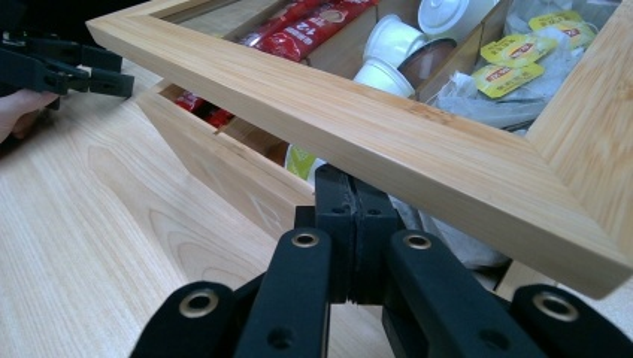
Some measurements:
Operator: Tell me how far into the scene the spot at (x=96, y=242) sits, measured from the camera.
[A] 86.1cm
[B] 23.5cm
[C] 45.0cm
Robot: B
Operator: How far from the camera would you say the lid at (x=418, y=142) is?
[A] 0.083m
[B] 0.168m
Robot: A
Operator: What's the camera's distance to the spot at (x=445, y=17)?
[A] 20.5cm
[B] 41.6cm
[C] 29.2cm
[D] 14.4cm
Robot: A
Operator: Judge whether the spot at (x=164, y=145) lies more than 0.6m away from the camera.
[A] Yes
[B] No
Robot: B
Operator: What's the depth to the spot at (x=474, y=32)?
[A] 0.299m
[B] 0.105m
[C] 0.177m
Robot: C
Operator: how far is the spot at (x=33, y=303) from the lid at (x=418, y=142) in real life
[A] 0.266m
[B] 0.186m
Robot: A
